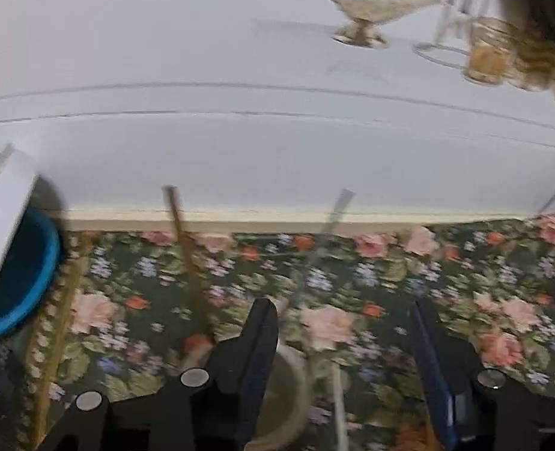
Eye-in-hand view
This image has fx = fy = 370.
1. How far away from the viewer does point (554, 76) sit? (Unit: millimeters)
322 mm
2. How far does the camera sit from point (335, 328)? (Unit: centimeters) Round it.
38 cm
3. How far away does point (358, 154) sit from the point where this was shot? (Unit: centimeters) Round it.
40 cm
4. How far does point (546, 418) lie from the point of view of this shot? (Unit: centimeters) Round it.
5 cm
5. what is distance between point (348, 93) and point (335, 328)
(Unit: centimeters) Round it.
24 cm
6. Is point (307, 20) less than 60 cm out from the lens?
yes
